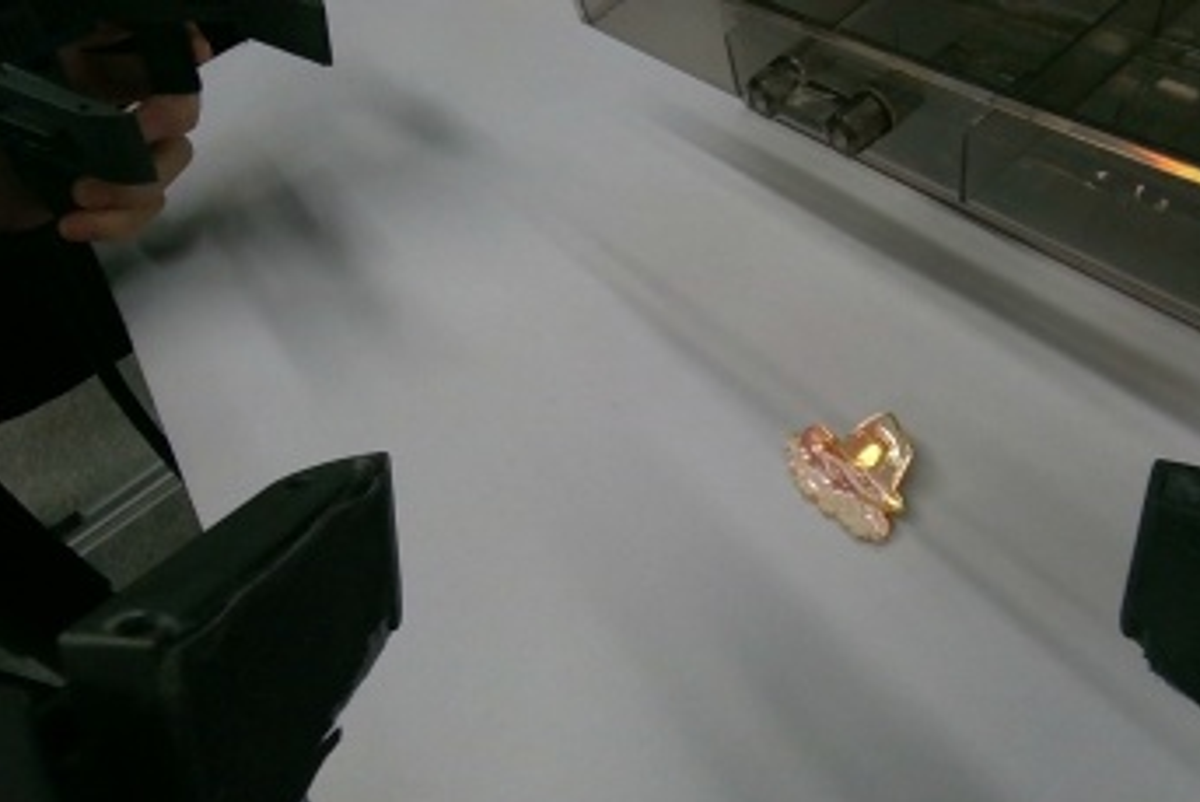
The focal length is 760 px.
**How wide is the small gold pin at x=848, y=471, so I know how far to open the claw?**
around 2.9 centimetres

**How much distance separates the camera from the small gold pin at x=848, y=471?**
around 20.4 centimetres

